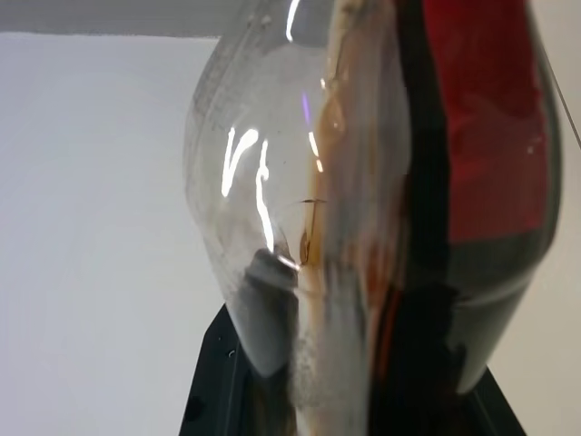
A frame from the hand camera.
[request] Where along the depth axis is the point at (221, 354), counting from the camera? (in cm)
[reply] 7.1 centimeters
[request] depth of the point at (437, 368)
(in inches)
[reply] 2.5 inches
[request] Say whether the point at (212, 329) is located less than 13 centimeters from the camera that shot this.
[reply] yes
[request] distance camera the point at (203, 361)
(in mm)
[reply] 74 millimeters
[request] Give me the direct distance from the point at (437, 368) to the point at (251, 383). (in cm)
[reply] 3.3 centimeters
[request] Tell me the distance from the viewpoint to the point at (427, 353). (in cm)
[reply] 6.3 centimeters
